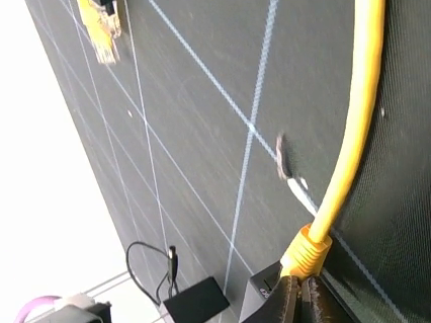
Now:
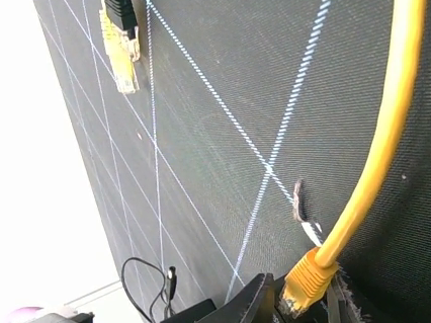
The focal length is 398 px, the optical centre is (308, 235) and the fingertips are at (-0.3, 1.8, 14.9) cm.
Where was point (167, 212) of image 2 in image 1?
[164, 190]
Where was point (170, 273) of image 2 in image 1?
[170, 253]
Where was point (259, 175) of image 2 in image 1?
[243, 136]
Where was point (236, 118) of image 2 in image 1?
[215, 77]
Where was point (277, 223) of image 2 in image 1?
[265, 185]
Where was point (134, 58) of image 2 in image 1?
[115, 34]
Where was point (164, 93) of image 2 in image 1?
[146, 63]
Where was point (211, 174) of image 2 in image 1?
[199, 143]
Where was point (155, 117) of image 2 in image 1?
[141, 92]
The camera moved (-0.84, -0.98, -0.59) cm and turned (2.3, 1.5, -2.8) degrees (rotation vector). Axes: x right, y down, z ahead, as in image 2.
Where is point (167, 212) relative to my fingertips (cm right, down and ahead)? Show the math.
Same point in image 1: (164, 190)
Lens distortion: small, but there's too little parallax to triangulate reliably
Depth ≈ 32.6 cm
Right of the camera = (x − centre x) × depth / focal length = (167 − 308) × 32.6 / 398 = -11.5 cm
Down from the camera = (y − centre y) × depth / focal length = (212 − 235) × 32.6 / 398 = -1.9 cm
Offset = (right, down, depth) − fingertips = (-11.5, -1.9, 32.6) − (-0.3, 1.8, 14.9) = (-11.2, -3.7, 17.7) cm
Between the fingers? no
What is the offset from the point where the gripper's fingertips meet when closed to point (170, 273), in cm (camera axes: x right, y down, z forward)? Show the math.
Same point in image 1: (170, 253)
Lens distortion: small
With the camera's turn undone = (170, 253) rotated by (-2.3, -1.5, 2.8) degrees = (157, 262)
Disparity in x = 157 − 170 = -13 px
Pixels from centre = 157 − 308 = -151 px
Depth = (focal length × move right − pixels from centre × move ahead) / disparity = (398 × (-0.84) − (-151) × (-0.59)) / (-13) = (-334.32 − 89.09) / (-13) = -423.41 / (-13) = 32.6 cm
Right of the camera = (x − centre x) × depth / focal length = (170 − 308) × 32.6 / 398 = -11.3 cm
Down from the camera = (y − centre y) × depth / focal length = (273 − 235) × 32.6 / 398 = 3.1 cm
Offset = (right, down, depth) − fingertips = (-11.3, 3.1, 32.6) − (-0.3, 1.8, 14.9) = (-11.0, 1.3, 17.7) cm
Between the fingers? no
